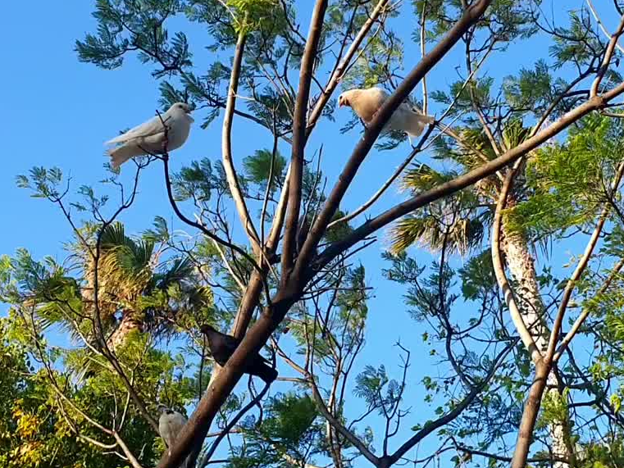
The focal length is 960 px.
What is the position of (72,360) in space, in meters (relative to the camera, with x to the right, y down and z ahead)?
(-1.68, 0.89, 6.74)

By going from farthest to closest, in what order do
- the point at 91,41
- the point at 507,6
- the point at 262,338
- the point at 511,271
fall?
the point at 511,271 > the point at 507,6 > the point at 91,41 > the point at 262,338

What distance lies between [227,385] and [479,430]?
3146 mm

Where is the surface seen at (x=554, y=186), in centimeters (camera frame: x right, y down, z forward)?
(106, -21, 421)

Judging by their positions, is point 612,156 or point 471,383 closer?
point 612,156

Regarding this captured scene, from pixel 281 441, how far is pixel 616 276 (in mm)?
2264

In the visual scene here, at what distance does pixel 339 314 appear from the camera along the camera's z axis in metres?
6.75

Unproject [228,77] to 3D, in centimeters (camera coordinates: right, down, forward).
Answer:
(-46, -86, 528)

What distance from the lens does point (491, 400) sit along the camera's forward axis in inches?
254

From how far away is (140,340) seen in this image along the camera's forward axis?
270 inches

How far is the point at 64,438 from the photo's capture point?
8526 mm

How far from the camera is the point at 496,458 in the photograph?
6.19m

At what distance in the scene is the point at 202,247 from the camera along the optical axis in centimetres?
613

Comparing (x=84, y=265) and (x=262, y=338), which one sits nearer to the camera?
(x=262, y=338)

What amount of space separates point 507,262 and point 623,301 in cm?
371

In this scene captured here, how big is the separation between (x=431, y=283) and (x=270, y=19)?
2905 millimetres

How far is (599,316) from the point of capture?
5.41 metres

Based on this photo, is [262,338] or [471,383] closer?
[262,338]

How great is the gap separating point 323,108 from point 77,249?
193 inches

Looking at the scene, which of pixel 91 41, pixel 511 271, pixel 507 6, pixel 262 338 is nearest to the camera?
pixel 262 338

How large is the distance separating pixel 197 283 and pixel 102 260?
1.06 meters

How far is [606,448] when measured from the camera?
6.04 m

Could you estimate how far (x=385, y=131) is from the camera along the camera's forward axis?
5.67 m
